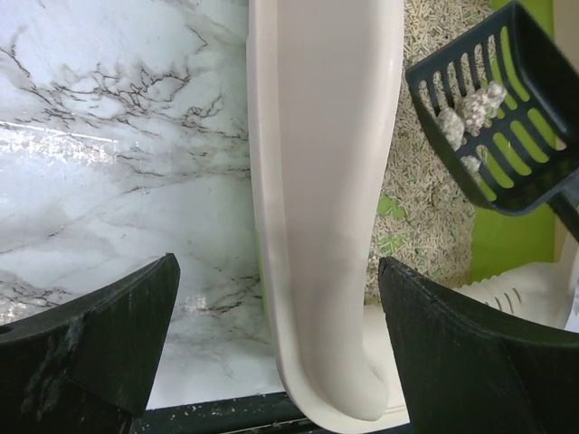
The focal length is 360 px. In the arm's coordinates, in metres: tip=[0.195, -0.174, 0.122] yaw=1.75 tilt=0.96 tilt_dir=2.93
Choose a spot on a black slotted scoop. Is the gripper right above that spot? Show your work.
Black slotted scoop: pixel (526, 172)
Spot straight below the gripper: (207, 246)
Offset right in the picture ≈ 0.184 m
Offset up in the picture ≈ 0.050 m
Picture right, in the arm's axes = (cos(yaw), sin(yaw)) = (cos(1.75), sin(1.75)) = (-0.178, 0.984)
Picture up, in the arm's axes = (-sin(yaw), cos(yaw)) = (-0.984, -0.178)
Move = offset right · picture right + offset up · picture up = 0.184 · (-0.178, 0.984) + 0.050 · (-0.984, -0.178) = (-0.082, 0.172) m
Target = tip + move = (0.195, -0.174) + (-0.082, 0.172) = (0.113, -0.002) m
Length of the move = √((-0.082)² + 0.172²) = 0.191 m
Lined up (within 0.02 m)? 0.191 ≥ 0.02, so no
